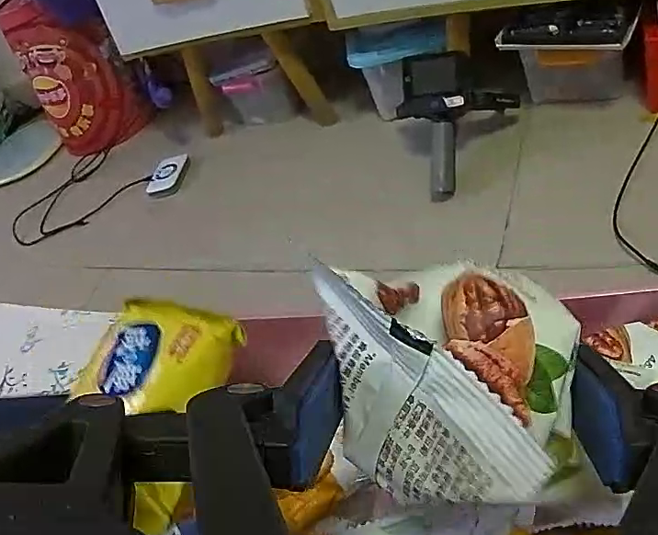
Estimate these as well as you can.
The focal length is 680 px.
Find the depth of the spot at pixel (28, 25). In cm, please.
Maybe 114.2 centimetres.
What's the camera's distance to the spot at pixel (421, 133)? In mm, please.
978 millimetres from the camera.
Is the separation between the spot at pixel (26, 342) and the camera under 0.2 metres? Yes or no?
No
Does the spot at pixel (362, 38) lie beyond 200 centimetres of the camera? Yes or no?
No
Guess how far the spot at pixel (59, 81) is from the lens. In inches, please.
47.7 inches, roughly.
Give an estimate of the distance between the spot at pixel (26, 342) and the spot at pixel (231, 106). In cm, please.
Roughly 84.7 centimetres in a straight line.
